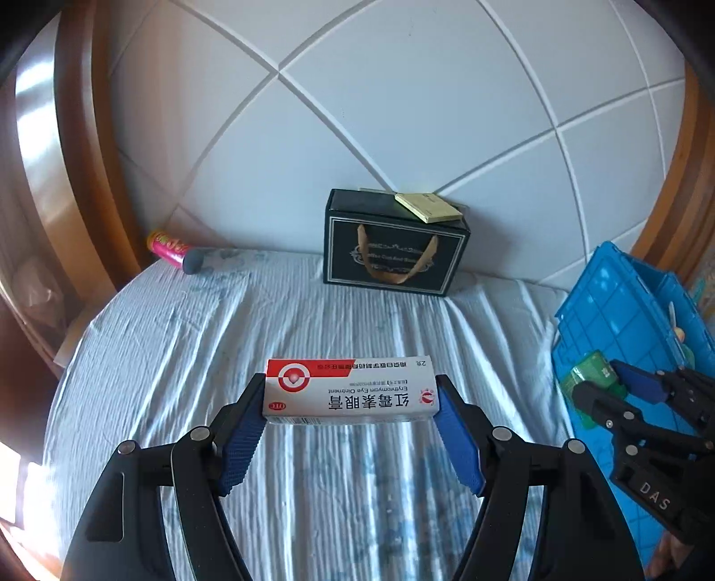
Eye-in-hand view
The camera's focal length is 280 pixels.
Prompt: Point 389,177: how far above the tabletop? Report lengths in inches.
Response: ~8.4 in

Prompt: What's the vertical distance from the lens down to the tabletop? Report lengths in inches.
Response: ~16.5 in

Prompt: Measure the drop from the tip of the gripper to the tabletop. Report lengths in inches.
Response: ~11.8 in

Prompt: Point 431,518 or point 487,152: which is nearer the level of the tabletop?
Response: point 431,518

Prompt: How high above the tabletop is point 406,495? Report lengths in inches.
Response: ~0.0 in

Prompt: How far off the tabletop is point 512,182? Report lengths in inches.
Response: ~10.4 in

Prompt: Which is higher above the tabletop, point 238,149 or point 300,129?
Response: point 300,129

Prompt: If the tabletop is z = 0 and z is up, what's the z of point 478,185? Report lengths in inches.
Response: ~9.2 in

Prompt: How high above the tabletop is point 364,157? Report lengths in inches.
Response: ~9.9 in

